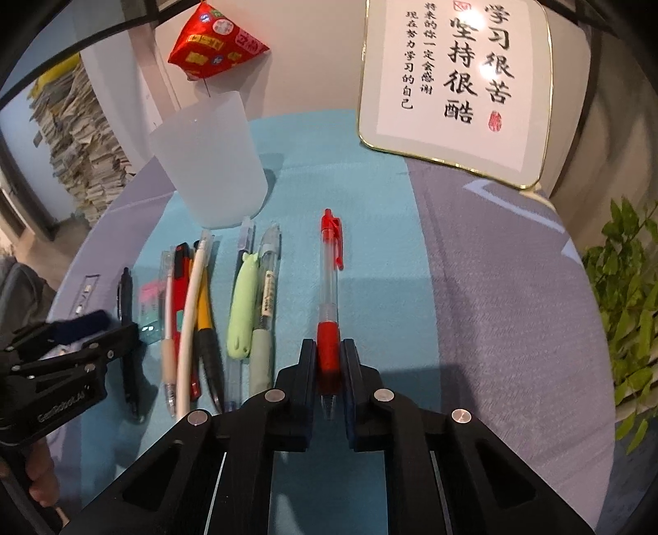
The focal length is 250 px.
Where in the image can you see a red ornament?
[214,45]

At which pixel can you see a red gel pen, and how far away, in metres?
[329,280], 0.153 metres

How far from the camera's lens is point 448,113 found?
0.583 ft

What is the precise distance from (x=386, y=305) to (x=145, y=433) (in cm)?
17.1

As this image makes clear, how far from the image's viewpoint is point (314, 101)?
1.558ft

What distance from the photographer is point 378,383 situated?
0.086 metres

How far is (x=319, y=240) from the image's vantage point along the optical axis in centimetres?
17.3

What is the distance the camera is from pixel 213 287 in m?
0.162

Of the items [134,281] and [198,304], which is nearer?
[198,304]

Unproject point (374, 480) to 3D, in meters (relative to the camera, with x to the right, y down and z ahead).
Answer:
(0.022, 0.092, 0.089)

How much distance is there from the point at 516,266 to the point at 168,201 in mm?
337

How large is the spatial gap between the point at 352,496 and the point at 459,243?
0.539 feet

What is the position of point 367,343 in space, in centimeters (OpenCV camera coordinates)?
(2.1, 3.3, 12.9)

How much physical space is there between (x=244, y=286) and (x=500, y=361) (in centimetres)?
15.2

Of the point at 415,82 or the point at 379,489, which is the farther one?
the point at 415,82

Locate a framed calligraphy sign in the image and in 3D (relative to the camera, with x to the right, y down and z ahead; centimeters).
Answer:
(452, 82), at (11.6, -18.3, 15.9)

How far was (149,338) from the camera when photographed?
14.1cm

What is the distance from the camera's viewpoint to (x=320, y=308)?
0.141 meters

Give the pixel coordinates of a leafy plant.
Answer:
[625,288]

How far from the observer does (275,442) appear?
6.5 cm

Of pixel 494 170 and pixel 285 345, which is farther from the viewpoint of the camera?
pixel 494 170
